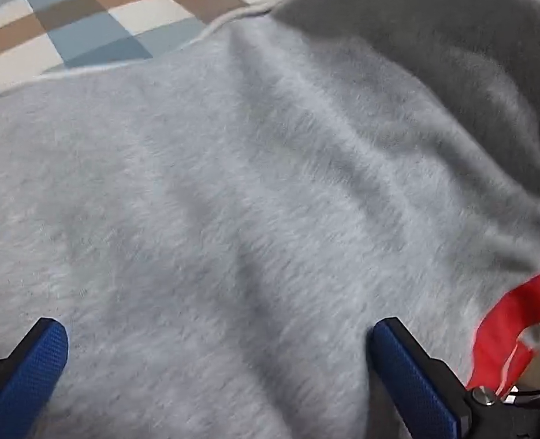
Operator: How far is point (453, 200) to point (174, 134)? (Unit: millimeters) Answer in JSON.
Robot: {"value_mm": 151}
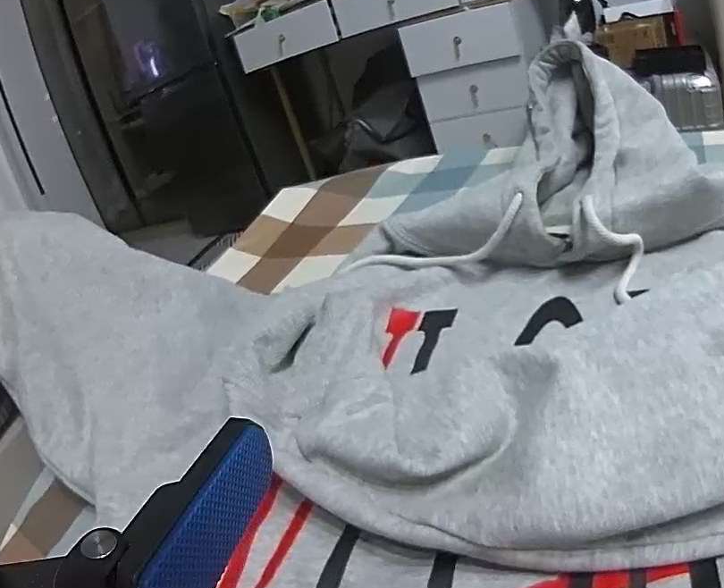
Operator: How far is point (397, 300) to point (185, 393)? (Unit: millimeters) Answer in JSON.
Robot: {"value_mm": 160}
